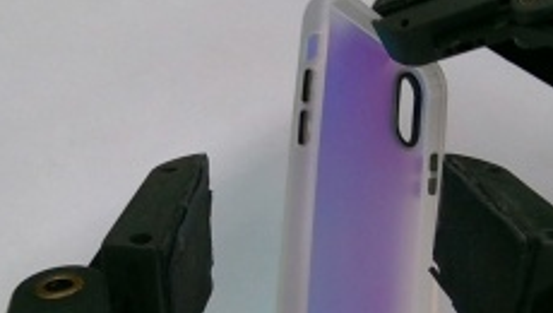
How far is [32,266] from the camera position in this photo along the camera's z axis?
0.759 feet

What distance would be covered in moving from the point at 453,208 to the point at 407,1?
10.7 cm

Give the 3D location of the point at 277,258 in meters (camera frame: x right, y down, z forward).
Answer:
(0.001, 0.053, 0.268)

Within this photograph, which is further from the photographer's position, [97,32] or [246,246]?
[97,32]

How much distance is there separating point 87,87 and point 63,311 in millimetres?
274

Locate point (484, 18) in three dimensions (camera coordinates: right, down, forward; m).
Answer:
(0.067, -0.044, 0.168)

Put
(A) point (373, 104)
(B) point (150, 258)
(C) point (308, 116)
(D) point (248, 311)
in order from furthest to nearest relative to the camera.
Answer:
(D) point (248, 311)
(A) point (373, 104)
(C) point (308, 116)
(B) point (150, 258)

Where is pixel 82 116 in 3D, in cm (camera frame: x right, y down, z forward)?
(-11.0, -2.2, 30.4)

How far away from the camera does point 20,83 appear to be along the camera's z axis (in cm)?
30.9

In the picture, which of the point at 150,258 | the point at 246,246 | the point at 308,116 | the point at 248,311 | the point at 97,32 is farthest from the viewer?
the point at 97,32

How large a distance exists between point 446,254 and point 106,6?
34.6cm

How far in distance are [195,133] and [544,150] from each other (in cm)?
27.9

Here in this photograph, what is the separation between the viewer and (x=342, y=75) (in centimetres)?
17.5

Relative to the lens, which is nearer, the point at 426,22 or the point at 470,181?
the point at 470,181

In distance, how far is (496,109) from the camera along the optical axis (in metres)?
0.43

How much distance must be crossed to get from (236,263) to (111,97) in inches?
5.25

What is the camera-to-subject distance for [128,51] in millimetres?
356

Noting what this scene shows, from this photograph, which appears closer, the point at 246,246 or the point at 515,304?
the point at 515,304

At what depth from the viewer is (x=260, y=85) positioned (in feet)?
1.21

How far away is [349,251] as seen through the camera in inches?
6.65

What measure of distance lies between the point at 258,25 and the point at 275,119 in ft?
0.36

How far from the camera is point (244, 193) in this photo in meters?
0.29

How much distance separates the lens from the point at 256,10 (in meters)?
0.44
